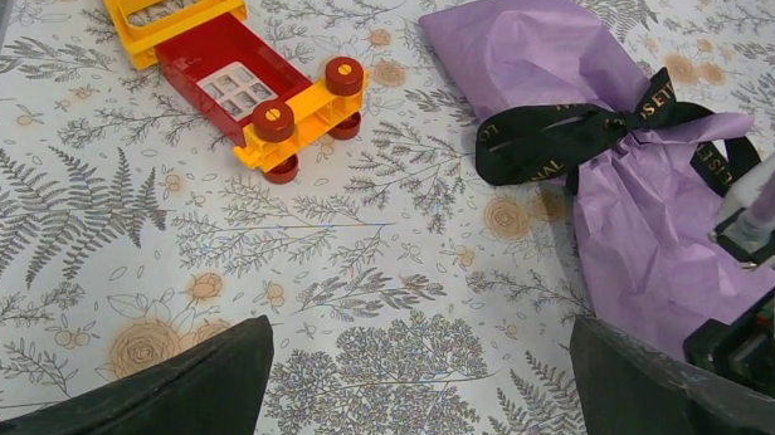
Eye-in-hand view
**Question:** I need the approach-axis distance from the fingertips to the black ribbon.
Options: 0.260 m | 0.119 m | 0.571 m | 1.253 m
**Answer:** 0.260 m

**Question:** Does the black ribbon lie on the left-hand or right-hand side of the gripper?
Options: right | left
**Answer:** right

